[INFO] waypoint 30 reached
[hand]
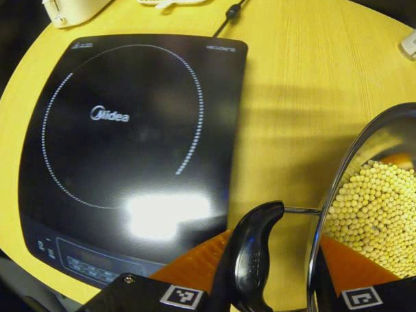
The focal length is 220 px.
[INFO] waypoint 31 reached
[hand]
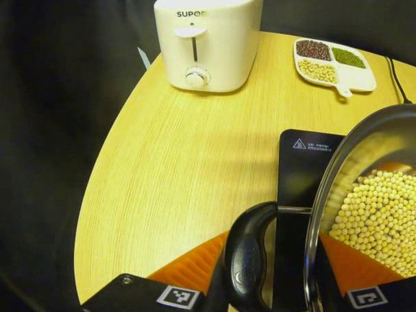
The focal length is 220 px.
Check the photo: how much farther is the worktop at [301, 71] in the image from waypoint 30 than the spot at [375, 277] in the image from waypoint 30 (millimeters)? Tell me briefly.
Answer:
About 206 millimeters further away.
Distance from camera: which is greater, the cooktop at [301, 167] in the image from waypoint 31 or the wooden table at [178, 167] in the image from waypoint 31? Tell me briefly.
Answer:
Probably the wooden table.
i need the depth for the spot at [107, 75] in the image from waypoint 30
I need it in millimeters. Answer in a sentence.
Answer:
It's 225 millimeters away.
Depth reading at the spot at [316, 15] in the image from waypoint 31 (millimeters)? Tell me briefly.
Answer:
321 millimeters or so.
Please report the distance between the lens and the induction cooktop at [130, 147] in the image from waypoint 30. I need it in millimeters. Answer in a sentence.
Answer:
The depth is 205 millimeters.
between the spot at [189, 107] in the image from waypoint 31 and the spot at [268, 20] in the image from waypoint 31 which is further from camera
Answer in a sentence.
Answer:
That's the spot at [268, 20] in the image from waypoint 31.
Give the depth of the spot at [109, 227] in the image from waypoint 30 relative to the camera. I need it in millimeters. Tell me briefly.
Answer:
About 191 millimeters from the camera.
